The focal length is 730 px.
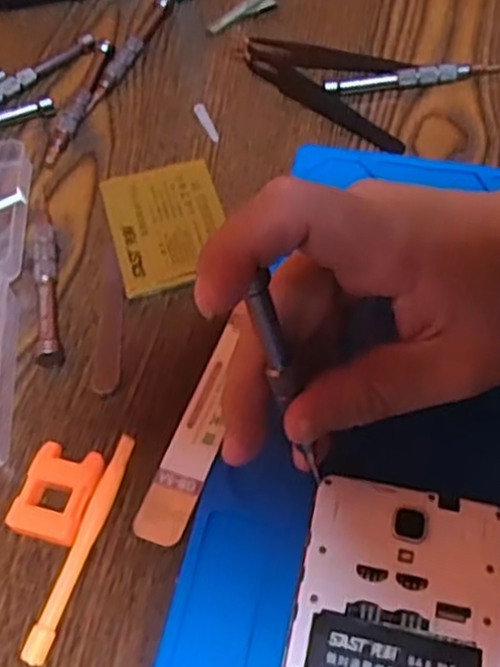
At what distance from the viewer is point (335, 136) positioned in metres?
0.382

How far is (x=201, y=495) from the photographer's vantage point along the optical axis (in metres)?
0.283

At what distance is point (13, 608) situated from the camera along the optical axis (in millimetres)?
273

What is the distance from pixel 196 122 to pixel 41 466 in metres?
0.203

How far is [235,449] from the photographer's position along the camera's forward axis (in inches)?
9.71

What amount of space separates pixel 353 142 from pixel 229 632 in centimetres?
24.3

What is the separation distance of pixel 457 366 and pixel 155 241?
17.0 centimetres

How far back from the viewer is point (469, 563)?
10.06 inches

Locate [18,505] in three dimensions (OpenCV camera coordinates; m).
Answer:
(-0.085, 0.063, 0.280)

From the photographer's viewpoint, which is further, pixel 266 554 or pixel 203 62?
pixel 203 62

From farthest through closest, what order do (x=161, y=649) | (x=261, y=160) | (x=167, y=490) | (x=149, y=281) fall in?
1. (x=261, y=160)
2. (x=149, y=281)
3. (x=167, y=490)
4. (x=161, y=649)

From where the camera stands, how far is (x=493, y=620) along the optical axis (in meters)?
0.246

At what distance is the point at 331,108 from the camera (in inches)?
15.25

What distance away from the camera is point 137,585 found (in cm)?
27.2

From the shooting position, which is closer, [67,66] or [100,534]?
[100,534]

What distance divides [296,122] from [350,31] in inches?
3.13

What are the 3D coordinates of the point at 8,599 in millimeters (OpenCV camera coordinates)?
(-87, 95, 275)

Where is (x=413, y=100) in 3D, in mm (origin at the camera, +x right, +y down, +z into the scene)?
(90, -129, 390)

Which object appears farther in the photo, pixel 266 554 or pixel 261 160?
pixel 261 160

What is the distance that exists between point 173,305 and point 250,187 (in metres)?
0.079

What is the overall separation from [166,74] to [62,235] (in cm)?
12.7

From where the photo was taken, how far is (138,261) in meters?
0.341

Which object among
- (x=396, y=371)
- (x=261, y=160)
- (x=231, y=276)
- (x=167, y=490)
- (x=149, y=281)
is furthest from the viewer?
(x=261, y=160)
